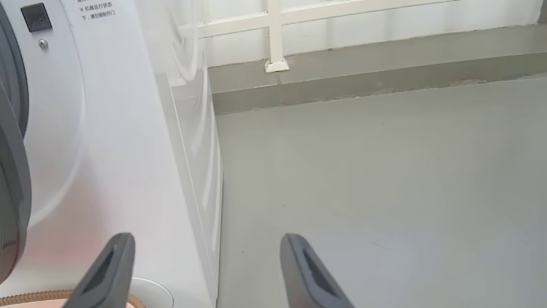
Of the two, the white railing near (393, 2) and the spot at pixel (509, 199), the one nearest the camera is the spot at pixel (509, 199).
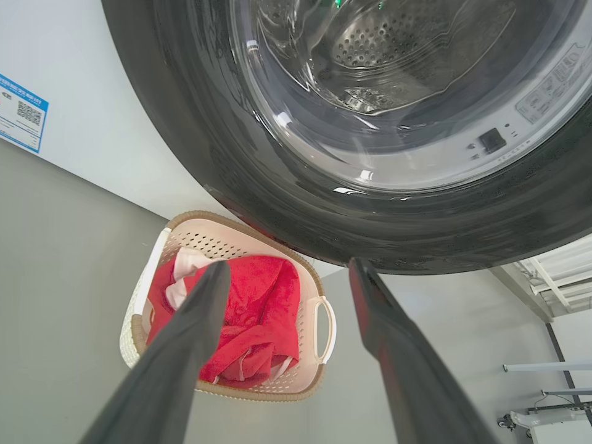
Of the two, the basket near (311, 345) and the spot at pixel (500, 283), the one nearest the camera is the basket near (311, 345).
